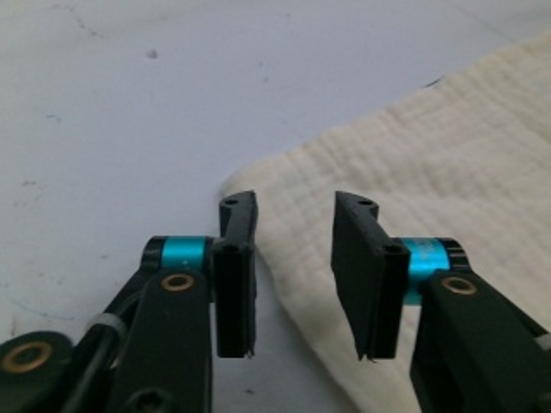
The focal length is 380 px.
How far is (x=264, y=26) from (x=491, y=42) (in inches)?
5.36

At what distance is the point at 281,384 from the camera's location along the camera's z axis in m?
0.107

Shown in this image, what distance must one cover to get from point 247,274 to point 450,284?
0.128 feet

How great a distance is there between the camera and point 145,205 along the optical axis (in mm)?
135

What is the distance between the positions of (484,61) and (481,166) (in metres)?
0.085

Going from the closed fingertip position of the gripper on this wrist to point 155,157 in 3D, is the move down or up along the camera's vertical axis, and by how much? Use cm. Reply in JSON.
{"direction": "up", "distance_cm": 2.7}

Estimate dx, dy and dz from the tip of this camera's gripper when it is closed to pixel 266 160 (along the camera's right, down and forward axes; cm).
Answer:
(-0.8, -2.6, 4.0)

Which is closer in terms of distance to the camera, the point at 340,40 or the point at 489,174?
the point at 489,174

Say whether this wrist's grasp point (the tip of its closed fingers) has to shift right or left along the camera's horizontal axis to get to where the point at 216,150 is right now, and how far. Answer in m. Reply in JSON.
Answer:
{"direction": "left", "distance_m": 0.029}

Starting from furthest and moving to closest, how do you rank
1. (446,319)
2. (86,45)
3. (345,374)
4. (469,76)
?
1. (469,76)
2. (86,45)
3. (345,374)
4. (446,319)

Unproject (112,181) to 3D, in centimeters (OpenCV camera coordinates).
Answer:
(-6.2, -1.0, 13.9)

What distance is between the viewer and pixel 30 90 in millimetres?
162

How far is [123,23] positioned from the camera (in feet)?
0.650

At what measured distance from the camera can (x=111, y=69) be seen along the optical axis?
0.176m

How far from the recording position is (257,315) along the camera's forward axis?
117mm

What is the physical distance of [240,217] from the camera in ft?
0.284

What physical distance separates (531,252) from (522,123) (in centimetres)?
7.6

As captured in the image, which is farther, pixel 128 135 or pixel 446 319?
pixel 128 135

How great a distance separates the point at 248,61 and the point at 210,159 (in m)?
0.069

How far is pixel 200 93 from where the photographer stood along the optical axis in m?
0.173

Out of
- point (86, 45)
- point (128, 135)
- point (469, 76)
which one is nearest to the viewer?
point (128, 135)

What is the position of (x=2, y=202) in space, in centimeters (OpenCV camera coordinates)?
(-9.8, -0.2, 12.9)

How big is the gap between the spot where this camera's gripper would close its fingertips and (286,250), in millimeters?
20

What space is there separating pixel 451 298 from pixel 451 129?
0.132 m

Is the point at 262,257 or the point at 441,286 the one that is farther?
the point at 262,257

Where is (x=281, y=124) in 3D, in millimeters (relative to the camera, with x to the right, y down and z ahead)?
(2, -36, 167)

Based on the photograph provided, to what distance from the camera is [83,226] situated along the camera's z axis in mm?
127
